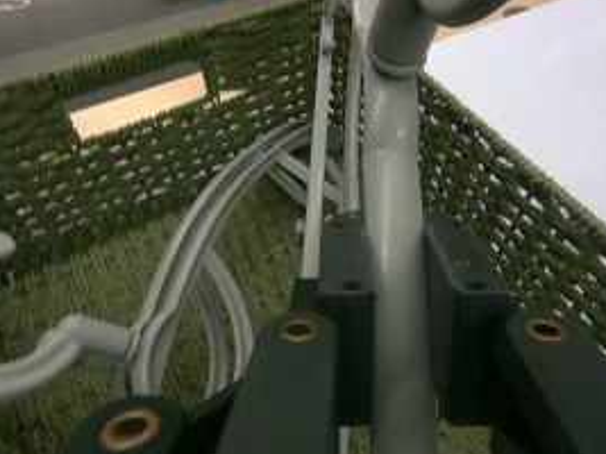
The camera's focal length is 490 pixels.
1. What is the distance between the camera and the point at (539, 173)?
21.3 cm.
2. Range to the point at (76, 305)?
30.9 cm.
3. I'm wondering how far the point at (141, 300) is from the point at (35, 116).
11.8 cm.
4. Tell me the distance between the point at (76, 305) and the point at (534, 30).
49.9 cm.
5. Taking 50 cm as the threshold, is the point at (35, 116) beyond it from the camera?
No.
